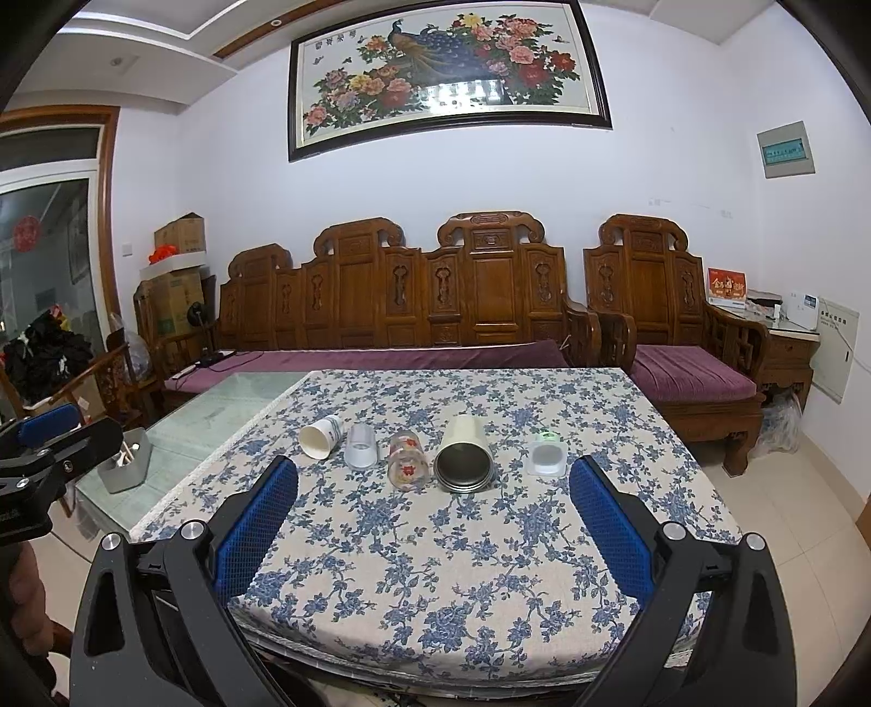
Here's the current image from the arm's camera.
left or right: which way does the white paper cup at (321, 435) go to reach the cream steel tumbler?
1) left
2) right
2
Please say whether the white paper cup at (321, 435) is too wide for gripper fingers that open to 10 centimetres.
1) Yes
2) No
2
Tell me the move, in the camera's own directions (left/right, up/down, forward/back), that brings the frosted plastic cup at (361, 446) to where the white paper cup at (321, 435) is.
1) left by 8 centimetres, then up by 2 centimetres, then forward by 1 centimetre
2) right by 8 centimetres, then up by 2 centimetres, then forward by 1 centimetre
1
